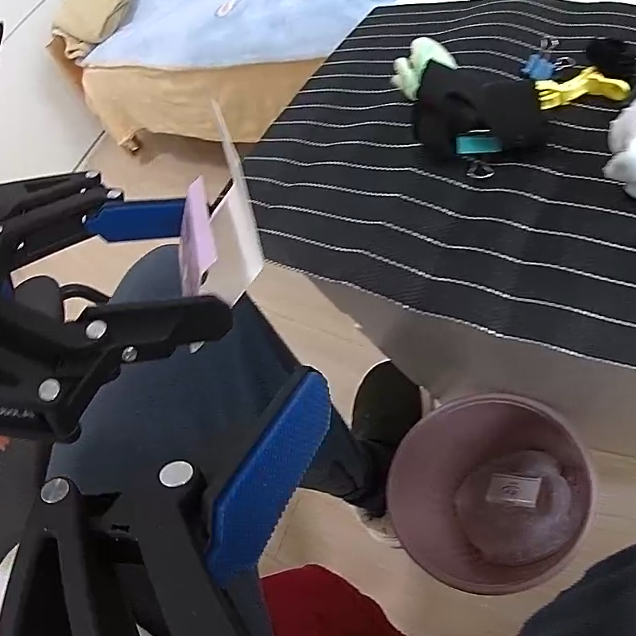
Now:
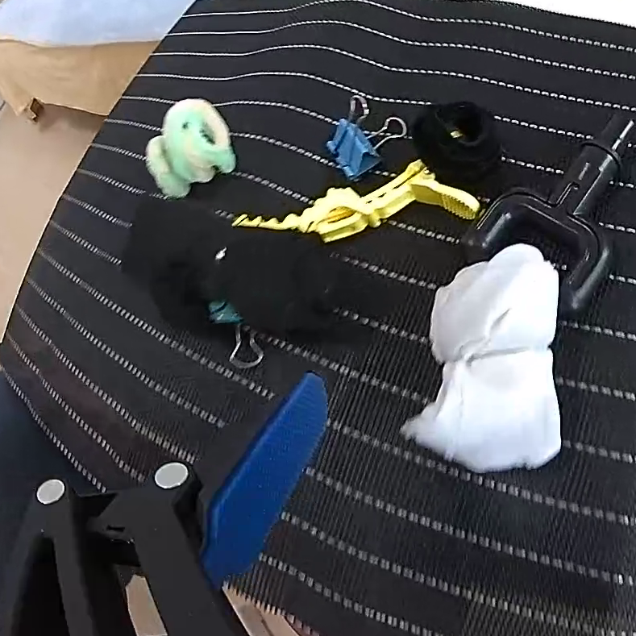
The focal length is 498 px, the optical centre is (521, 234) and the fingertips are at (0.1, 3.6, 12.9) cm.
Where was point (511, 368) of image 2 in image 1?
out of view
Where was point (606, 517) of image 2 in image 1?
out of view
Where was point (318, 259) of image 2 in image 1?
[537, 112]
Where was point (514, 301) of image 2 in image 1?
out of view
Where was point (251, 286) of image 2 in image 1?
[501, 112]
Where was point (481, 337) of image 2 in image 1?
out of view
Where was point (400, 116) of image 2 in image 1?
[566, 57]
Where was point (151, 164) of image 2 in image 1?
[401, 74]
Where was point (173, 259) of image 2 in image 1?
[448, 92]
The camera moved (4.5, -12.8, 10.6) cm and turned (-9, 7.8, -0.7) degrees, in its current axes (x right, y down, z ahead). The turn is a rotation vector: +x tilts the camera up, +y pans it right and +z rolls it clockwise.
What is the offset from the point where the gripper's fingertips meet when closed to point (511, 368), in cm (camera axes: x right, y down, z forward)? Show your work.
Same point in image 1: out of view, so can't triangulate
Estimated depth ≈ 13.4 cm
Right of the camera = (x − centre x) × depth ÷ focal length = (511 − 521) × 13.4 ÷ 498 = -0.3 cm
Down from the camera = (y − centre y) × depth ÷ focal length = (368 − 234) × 13.4 ÷ 498 = 3.6 cm
From the fingertips = (right, down, depth) − fingertips = (-0.3, 3.6, 13.4) − (0.1, 3.6, 12.9) = (-0.4, 0.0, 0.5) cm
Would the fingertips close on that exact spot? yes
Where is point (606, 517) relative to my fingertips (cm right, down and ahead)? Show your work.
Same point in image 1: out of view, so can't triangulate
Estimated depth ≈ 14.0 cm
Right of the camera ≈ 2.8 cm
Down from the camera ≈ 9.1 cm
From the fingertips = (right, down, depth) − fingertips = (2.8, 9.1, 14.0) − (0.1, 3.6, 12.9) = (2.7, 5.5, 1.1) cm
Would the fingertips close on that exact spot? no
